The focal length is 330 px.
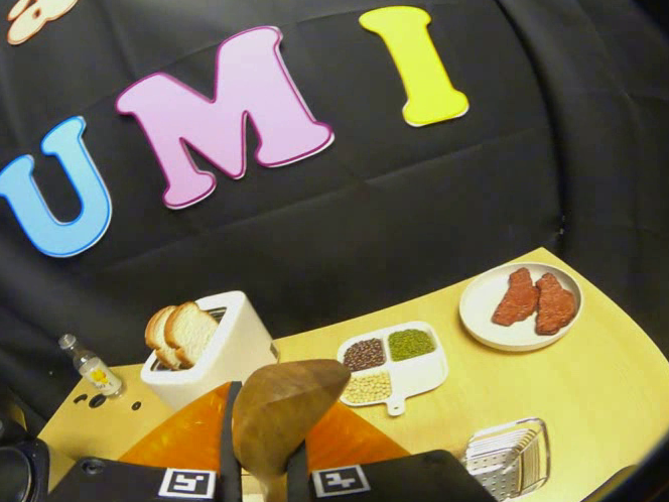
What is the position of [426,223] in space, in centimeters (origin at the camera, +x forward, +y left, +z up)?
(68.5, -20.3, 6.6)

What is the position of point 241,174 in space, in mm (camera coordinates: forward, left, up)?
(578, 172, 164)

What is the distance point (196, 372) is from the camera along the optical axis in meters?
0.341

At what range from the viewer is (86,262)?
1.842 ft

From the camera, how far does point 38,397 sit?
54.0 centimetres

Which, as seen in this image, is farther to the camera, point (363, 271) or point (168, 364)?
point (363, 271)

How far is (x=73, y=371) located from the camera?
0.596 metres

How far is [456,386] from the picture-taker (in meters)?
0.384

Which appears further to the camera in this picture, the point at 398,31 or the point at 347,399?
the point at 398,31

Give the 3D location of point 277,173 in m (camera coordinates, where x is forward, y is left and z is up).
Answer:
(0.592, 0.104, 0.166)

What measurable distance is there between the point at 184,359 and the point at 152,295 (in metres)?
0.342

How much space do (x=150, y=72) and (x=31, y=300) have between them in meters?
0.671

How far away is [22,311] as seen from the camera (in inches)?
19.79

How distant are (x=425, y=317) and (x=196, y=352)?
0.377 meters

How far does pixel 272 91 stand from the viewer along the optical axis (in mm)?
531

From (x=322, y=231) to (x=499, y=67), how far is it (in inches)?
25.25

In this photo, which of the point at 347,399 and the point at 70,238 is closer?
the point at 347,399

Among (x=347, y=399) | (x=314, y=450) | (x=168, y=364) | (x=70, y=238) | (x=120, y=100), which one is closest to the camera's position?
(x=314, y=450)

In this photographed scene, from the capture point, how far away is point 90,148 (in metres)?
0.483

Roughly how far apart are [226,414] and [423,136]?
0.657 metres

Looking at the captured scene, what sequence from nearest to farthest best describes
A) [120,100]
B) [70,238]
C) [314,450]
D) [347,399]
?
[314,450], [347,399], [120,100], [70,238]

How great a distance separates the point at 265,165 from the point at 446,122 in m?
0.401

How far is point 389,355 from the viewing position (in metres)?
0.474
